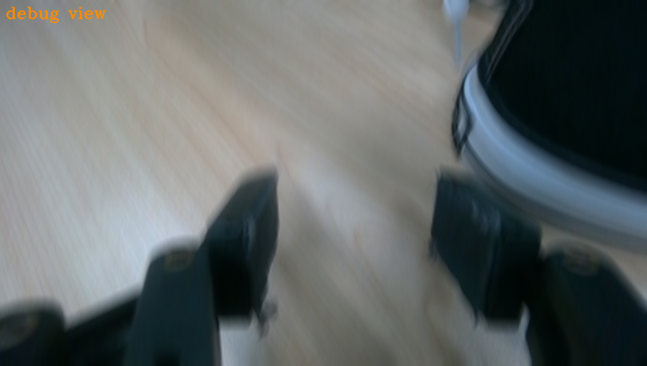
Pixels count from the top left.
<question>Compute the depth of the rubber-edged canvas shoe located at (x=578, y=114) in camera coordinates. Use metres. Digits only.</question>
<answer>0.075</answer>
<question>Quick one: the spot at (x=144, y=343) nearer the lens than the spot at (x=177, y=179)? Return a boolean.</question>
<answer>True</answer>
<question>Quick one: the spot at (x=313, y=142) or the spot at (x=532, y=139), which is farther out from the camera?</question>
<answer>spot at (x=313, y=142)</answer>
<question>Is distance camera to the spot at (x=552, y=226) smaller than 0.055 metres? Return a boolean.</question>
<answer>False</answer>
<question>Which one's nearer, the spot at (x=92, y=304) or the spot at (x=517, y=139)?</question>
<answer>spot at (x=517, y=139)</answer>
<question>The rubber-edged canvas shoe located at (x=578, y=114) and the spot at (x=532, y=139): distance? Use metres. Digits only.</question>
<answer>0.011</answer>
